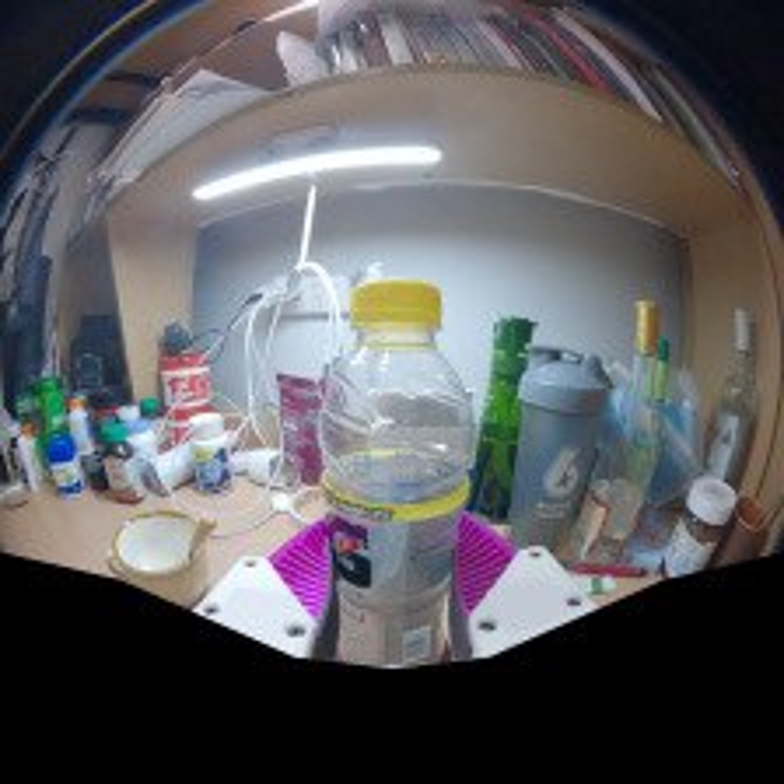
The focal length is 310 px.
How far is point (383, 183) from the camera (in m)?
0.39
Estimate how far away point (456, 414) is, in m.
0.10
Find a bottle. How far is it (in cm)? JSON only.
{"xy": [397, 474], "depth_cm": 9.1}
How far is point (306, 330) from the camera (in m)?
0.59
